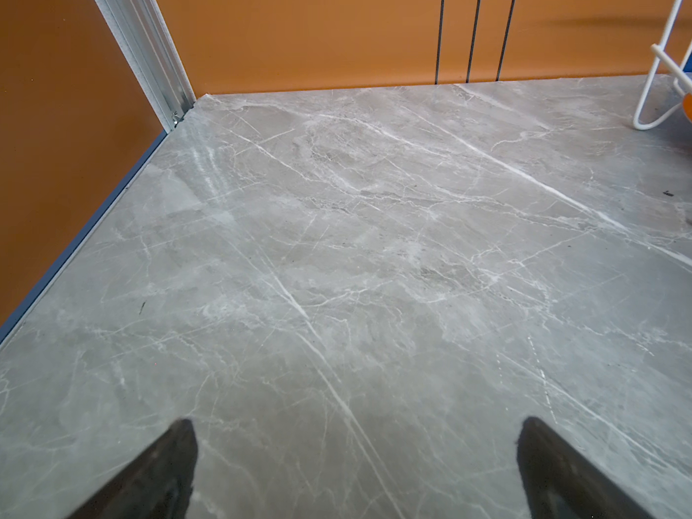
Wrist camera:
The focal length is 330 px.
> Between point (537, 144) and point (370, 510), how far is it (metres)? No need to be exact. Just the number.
0.28
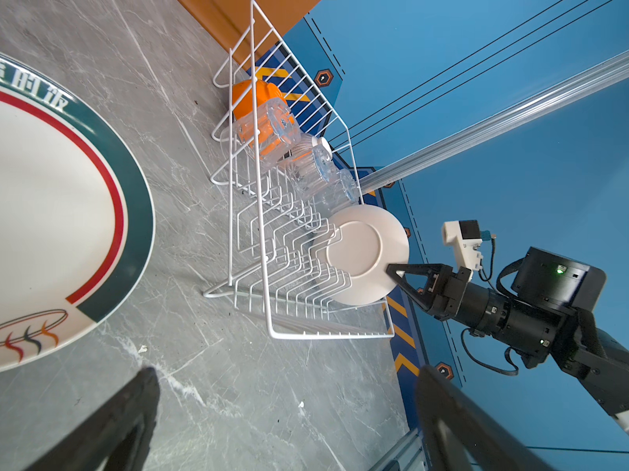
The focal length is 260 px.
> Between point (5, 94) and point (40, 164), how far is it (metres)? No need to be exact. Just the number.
0.05
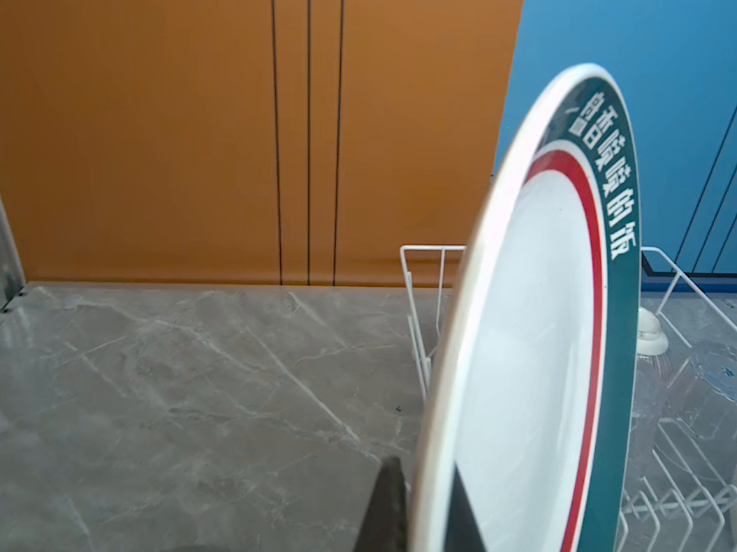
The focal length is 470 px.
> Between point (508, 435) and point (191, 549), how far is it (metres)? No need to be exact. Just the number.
0.34
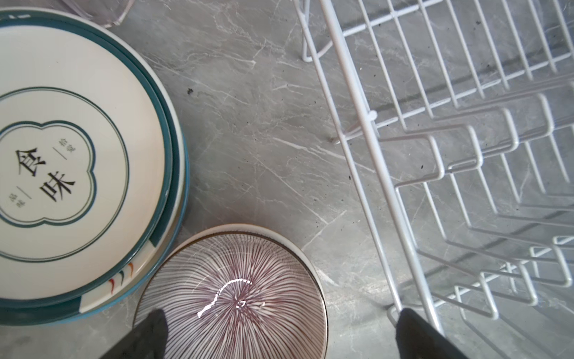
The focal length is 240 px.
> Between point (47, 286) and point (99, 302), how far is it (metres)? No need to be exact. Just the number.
0.04
